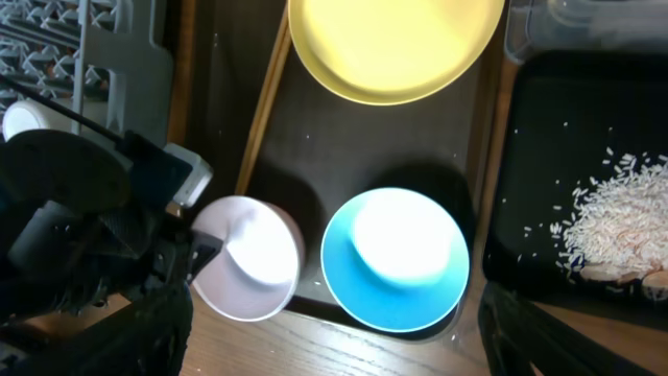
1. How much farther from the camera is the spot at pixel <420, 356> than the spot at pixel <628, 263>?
Approx. 5.8 centimetres
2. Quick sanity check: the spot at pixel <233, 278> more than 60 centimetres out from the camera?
No
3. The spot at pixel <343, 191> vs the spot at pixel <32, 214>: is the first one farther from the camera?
Yes
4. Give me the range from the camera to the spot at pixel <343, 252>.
Approx. 31.7 centimetres
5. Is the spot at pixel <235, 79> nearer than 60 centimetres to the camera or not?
Yes
